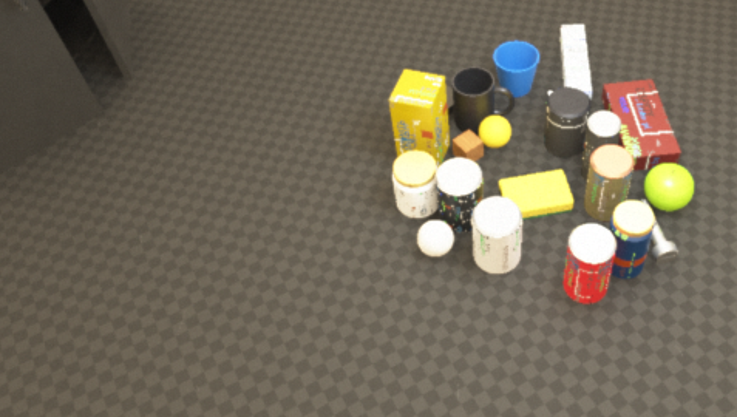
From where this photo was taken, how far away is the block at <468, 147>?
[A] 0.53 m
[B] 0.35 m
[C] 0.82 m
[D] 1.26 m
[D]
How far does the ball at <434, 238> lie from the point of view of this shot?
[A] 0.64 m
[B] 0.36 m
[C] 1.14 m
[C]
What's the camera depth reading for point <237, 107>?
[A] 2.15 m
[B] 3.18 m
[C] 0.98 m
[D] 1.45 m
[D]
